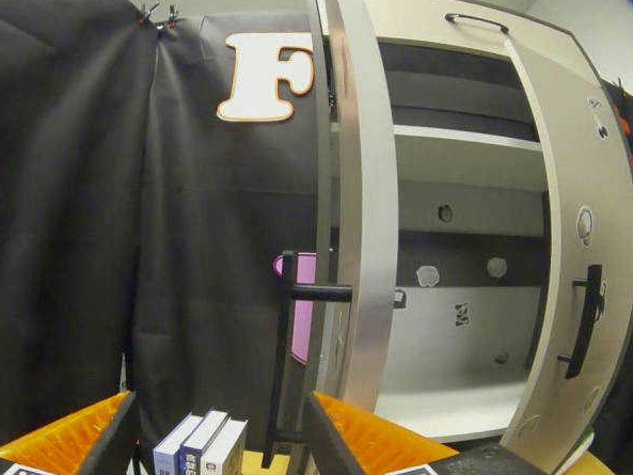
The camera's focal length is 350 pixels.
Input: is the surface at (27, 377) nearer to camera compared to the surface at (473, 301)
Output: yes
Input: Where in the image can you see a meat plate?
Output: not in this picture
